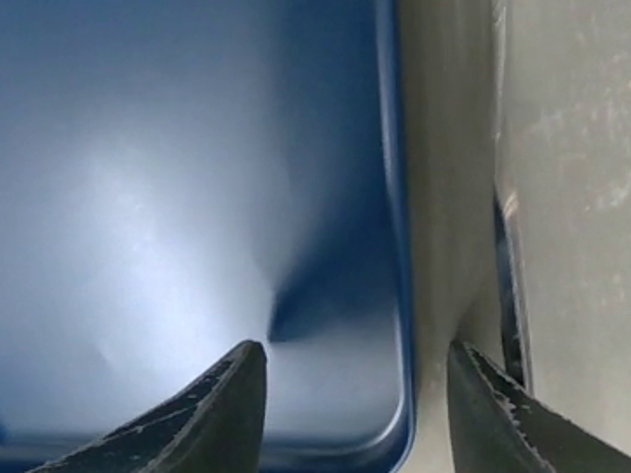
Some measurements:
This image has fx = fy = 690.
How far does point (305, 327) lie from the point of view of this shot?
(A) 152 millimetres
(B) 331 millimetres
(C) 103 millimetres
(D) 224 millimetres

(A)

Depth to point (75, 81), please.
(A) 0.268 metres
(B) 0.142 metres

(B)

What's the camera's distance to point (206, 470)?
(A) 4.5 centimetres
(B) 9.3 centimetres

(B)

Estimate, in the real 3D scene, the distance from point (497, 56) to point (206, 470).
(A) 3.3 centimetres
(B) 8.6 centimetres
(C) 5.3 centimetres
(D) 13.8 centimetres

(B)

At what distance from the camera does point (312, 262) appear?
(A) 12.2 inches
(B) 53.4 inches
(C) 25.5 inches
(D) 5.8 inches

(D)

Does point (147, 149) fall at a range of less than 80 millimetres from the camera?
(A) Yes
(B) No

(B)

